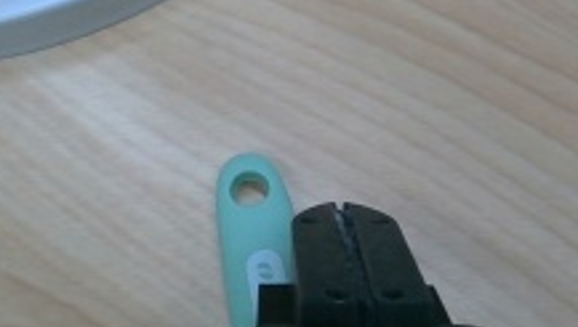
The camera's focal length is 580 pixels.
Could you estimate how far pixel (451, 142) is from the camera?
[a] 57.5 cm
[b] 27.2 cm
[c] 12.9 cm
[d] 6.1 cm
[c] 12.9 cm
Please tell me the depth of pixel (9, 163) as seen from the camera.
[a] 13.0 cm
[b] 20.9 cm
[c] 8.1 cm
[d] 5.0 cm
[a] 13.0 cm
Let me know the depth of pixel (502, 198).
[a] 6.4 cm
[b] 23.8 cm
[c] 3.3 cm
[d] 12.3 cm
[d] 12.3 cm
Please give distance of pixel (299, 9) from pixel (235, 131).
[a] 3.6 cm
[b] 2.4 cm
[a] 3.6 cm
What is the Euclidean distance between pixel (560, 243) and pixel (9, 163)?
[a] 7.1 cm
[b] 12.1 cm
[b] 12.1 cm
What's the depth of pixel (299, 9) in this frame?
[a] 24.1 cm
[b] 8.6 cm
[c] 14.4 cm
[c] 14.4 cm
please estimate depth for pixel (118, 97)
[a] 21.2 cm
[b] 13.6 cm
[c] 8.7 cm
[d] 32.9 cm
[b] 13.6 cm
